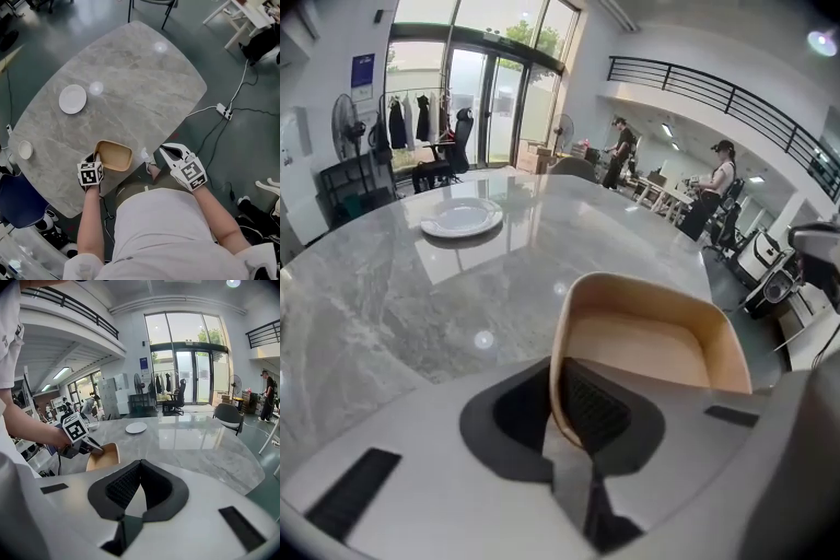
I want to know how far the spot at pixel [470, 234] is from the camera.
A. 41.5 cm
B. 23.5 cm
B.
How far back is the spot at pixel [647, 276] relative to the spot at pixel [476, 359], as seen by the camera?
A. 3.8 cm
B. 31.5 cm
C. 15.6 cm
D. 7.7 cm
C.
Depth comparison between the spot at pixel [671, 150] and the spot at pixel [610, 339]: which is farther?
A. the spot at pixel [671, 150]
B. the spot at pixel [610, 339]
A.
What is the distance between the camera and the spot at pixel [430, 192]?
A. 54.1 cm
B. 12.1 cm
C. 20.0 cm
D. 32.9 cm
D.
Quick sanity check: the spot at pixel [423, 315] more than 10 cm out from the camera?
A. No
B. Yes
B.
